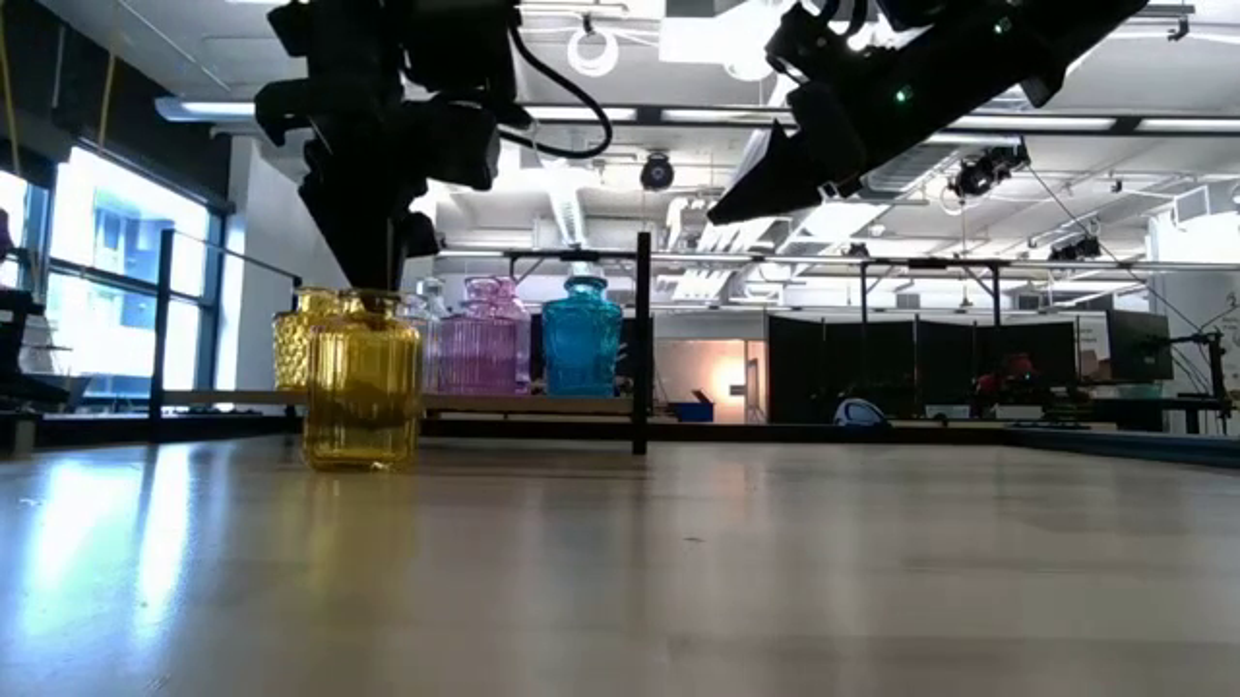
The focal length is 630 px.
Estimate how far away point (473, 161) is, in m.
0.393
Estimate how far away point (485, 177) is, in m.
0.409
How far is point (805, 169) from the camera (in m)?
0.389
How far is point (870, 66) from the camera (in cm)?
37.9
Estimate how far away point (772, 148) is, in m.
0.404
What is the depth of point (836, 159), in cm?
33.1
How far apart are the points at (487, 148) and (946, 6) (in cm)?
29.6
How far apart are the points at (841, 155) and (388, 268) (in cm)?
25.9
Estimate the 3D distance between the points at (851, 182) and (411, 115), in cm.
25.7
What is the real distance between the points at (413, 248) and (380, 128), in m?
0.163
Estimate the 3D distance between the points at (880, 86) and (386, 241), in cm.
30.6
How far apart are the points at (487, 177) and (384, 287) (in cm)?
9.9
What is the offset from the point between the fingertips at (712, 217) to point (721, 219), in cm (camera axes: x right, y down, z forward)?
0.6, 0.3, -0.7
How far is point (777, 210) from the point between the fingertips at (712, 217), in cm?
4.9
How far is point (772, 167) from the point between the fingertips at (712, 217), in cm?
5.4
